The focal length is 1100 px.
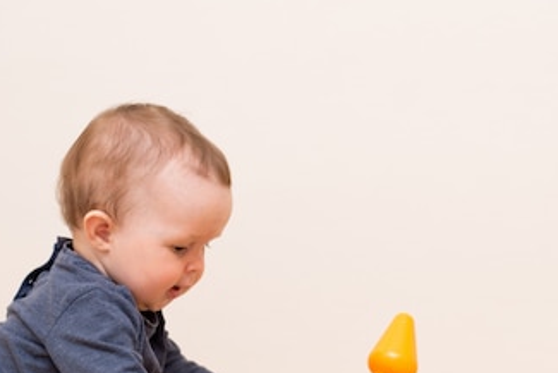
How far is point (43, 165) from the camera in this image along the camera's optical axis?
6.79ft

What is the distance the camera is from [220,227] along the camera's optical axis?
4.28 ft

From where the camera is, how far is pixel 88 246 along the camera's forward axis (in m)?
1.33

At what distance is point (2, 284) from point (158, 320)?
2.45ft

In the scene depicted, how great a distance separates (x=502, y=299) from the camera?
1.97 metres

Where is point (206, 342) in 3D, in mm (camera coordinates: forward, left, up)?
(2003, 130, -283)

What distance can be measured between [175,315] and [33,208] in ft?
1.08

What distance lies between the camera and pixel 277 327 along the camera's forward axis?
2.00m

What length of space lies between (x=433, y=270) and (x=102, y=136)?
2.82 ft

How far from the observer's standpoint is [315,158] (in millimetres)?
2010

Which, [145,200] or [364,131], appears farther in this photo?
[364,131]

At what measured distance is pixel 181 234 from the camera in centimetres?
127

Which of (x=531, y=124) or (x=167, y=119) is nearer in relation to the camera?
(x=167, y=119)

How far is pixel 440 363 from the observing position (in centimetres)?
197

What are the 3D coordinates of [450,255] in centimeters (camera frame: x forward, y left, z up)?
(198, -31, -12)

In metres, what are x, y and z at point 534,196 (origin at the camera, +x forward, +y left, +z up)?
(1.98, -0.46, -0.02)

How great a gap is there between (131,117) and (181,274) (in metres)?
0.19

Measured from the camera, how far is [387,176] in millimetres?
1996

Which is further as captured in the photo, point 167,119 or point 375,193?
point 375,193

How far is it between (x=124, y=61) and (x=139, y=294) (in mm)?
841

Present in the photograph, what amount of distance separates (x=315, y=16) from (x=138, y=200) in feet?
2.80
